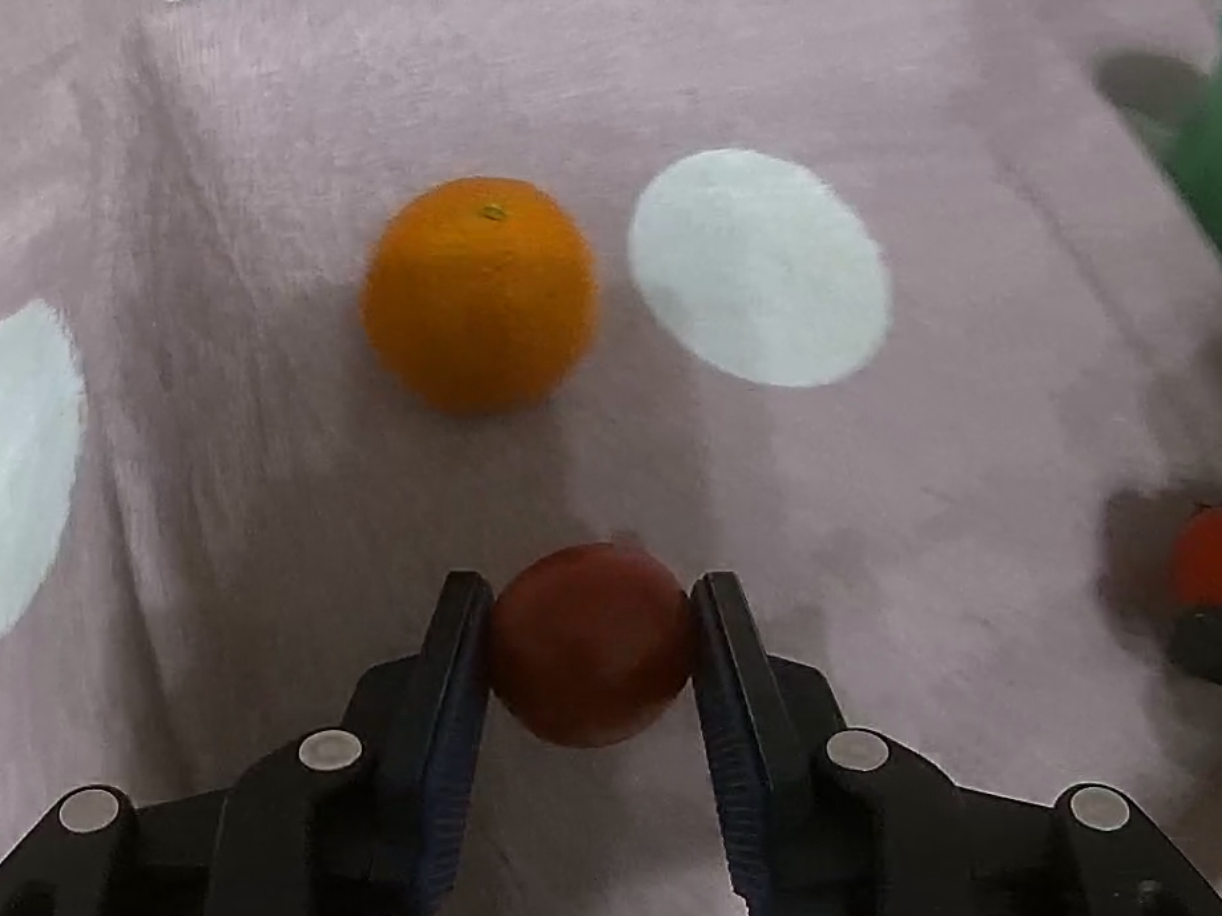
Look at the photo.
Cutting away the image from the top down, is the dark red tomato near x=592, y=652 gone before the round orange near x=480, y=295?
No.

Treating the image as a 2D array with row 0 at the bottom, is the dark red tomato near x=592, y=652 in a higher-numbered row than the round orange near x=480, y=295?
No.

